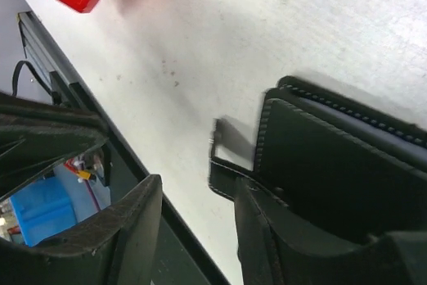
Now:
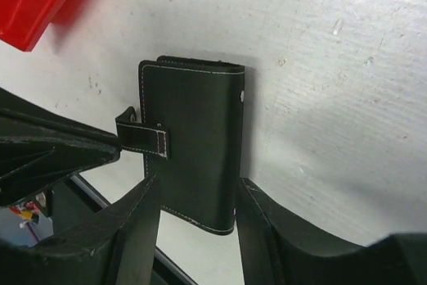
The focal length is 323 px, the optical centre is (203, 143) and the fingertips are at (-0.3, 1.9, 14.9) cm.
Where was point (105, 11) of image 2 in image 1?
out of view
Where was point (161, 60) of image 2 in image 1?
[293, 93]
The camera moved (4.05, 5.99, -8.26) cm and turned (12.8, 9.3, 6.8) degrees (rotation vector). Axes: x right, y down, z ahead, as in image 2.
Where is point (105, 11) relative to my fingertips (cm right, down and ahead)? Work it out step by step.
In image 1: out of view, so can't triangulate
Depth ≈ 26.1 cm
Right of the camera = (x - centre x) * depth / focal length = (105 - 203) * 26.1 / 323 = -7.9 cm
Down from the camera = (y - centre y) * depth / focal length = (11 - 143) * 26.1 / 323 = -10.7 cm
Offset = (right, down, depth) - fingertips = (-7.9, -10.7, 26.1) - (-0.3, 1.9, 14.9) = (-7.6, -12.6, 11.2) cm
Between the fingers? no
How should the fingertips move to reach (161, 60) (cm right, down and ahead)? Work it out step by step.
In image 1: (293, 93)
Lens distortion: small
Corrected for the turn = (293, 93) rotated by (-12.8, -9.3, -6.8) degrees = (236, 159)
Parallax in y = 159 - 60 = 99 px
Pixels from centre = 159 - 143 = 16 px
Depth = (focal length * move down - pixels from centre * move ahead) / parallax = (323 * 5.99 - 16 * (-8.26)) / 99 = (1934.77 - (-132.16)) / 99 = 2066.93 / 99 = 20.9 cm
Right of the camera = (x - centre x) * depth / focal length = (161 - 203) * 20.9 / 323 = -2.7 cm
Down from the camera = (y - centre y) * depth / focal length = (60 - 143) * 20.9 / 323 = -5.4 cm
Offset = (right, down, depth) - fingertips = (-2.7, -5.4, 20.9) - (-0.3, 1.9, 14.9) = (-2.4, -7.3, 6.0) cm
Between the fingers? no
